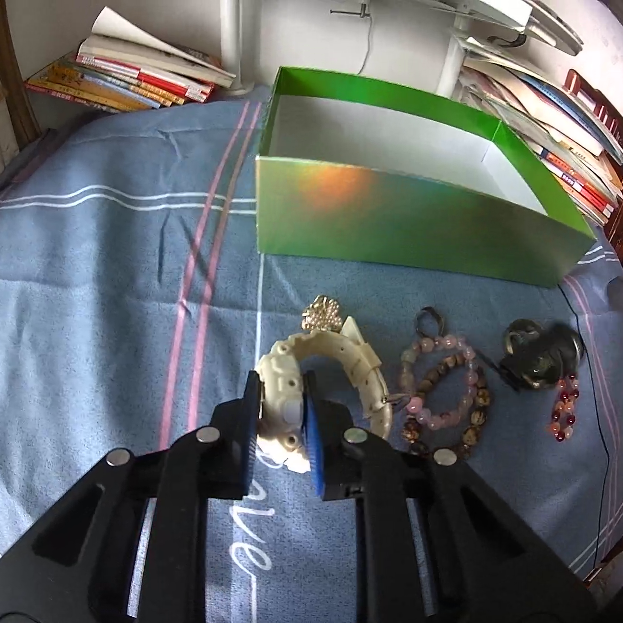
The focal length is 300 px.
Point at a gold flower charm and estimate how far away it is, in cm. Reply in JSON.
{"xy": [323, 314], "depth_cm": 15.4}
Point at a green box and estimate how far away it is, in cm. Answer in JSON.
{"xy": [368, 169], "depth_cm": 12.6}
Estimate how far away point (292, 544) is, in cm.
10.3
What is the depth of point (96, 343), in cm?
14.9
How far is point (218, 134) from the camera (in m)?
0.27
